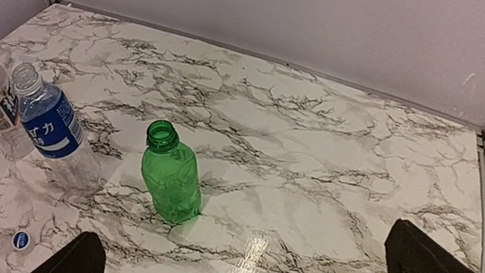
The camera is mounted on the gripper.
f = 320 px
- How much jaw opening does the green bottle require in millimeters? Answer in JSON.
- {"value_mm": 56}
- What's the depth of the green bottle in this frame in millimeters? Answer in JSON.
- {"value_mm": 309}
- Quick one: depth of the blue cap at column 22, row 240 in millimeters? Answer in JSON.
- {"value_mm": 325}
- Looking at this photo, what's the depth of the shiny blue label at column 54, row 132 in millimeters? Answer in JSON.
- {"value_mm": 310}
